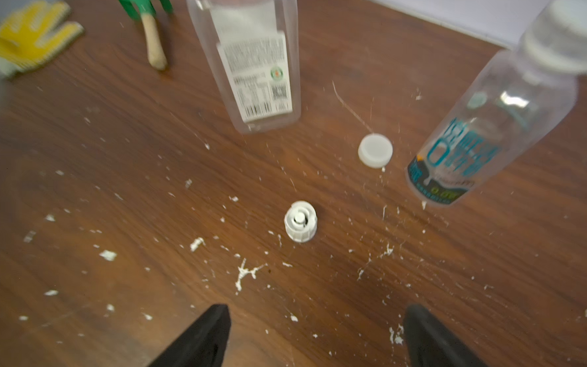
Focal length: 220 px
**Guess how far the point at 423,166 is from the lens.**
22 centimetres

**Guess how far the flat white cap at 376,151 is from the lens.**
28 centimetres

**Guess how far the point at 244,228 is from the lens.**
24 centimetres

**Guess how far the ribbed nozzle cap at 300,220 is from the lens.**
22 centimetres

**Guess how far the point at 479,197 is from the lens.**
26 centimetres

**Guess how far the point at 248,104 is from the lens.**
26 centimetres

